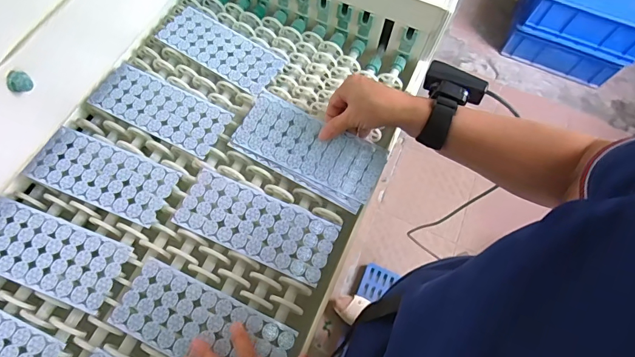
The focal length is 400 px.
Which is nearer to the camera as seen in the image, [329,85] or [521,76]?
[329,85]

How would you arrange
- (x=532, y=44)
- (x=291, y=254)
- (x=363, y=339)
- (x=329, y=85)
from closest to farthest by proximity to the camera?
1. (x=363, y=339)
2. (x=291, y=254)
3. (x=329, y=85)
4. (x=532, y=44)

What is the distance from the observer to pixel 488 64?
1.910 meters

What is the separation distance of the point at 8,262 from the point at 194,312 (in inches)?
8.85

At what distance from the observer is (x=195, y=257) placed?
19.41 inches

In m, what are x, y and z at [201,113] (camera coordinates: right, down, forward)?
(-0.163, -0.092, 0.559)

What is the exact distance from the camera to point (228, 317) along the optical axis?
1.483 ft

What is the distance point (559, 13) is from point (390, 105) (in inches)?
63.70

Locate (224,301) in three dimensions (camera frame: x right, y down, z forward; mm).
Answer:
(-106, 140, 458)

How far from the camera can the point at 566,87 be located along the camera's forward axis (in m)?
1.858

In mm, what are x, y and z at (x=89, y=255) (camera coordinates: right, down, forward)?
(-267, 90, 468)

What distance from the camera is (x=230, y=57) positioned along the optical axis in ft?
1.979

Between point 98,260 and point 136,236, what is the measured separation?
0.049 metres

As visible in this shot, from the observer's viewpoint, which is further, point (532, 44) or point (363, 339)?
point (532, 44)

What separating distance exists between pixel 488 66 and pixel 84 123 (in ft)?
5.980

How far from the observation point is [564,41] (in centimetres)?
174.7

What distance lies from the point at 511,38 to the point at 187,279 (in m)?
1.855

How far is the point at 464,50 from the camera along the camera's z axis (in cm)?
195.5

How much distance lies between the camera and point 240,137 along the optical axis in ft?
1.762

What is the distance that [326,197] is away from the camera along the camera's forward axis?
521mm

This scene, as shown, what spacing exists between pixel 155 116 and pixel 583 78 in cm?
197.8

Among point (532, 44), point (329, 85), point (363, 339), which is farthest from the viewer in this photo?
point (532, 44)

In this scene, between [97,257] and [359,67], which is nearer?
[97,257]
